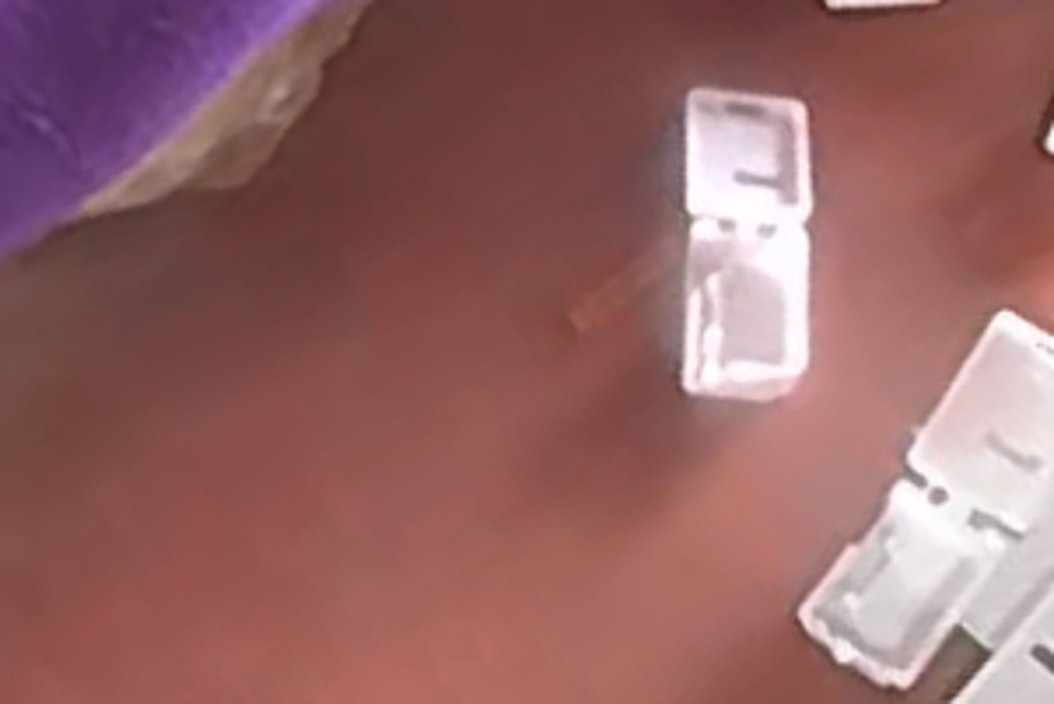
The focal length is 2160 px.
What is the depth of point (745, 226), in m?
0.339
